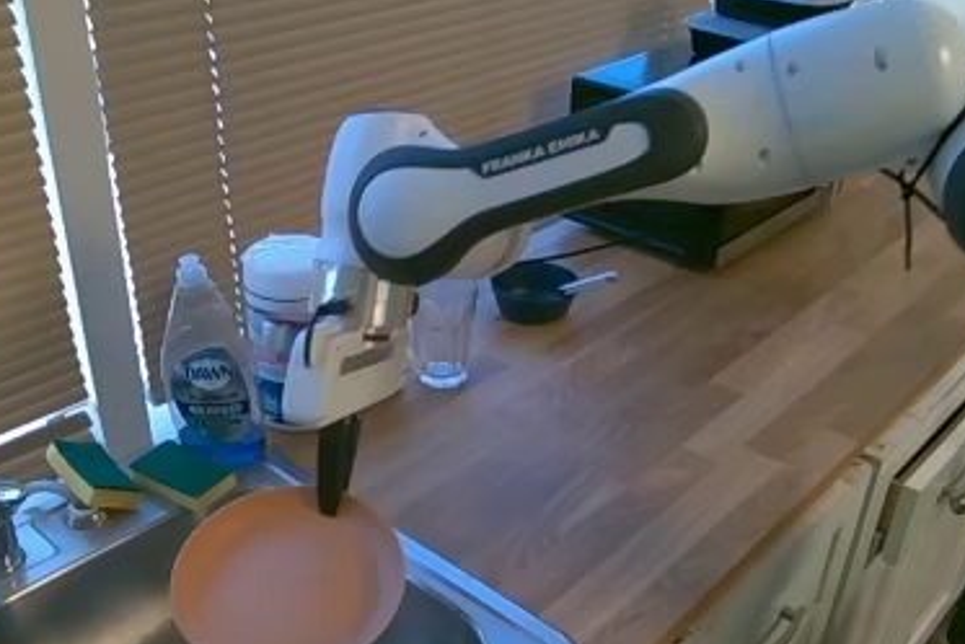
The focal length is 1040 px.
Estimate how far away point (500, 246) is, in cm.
81.3
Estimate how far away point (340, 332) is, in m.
0.84
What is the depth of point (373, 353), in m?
0.93
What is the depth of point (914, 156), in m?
0.70
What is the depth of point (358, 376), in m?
0.89
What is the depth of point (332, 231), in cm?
87.5
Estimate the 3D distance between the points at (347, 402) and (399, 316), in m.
0.09
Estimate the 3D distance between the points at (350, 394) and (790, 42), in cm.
42.7
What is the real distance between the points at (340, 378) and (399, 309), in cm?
8.3
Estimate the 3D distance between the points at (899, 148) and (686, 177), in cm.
14.2
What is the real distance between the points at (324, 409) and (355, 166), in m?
0.20
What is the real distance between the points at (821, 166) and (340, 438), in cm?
44.0
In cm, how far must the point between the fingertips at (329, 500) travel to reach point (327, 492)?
1.3
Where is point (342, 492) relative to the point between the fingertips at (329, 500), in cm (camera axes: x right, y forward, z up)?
1.2, -0.8, 0.8
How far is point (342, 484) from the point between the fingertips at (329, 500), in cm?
2.3
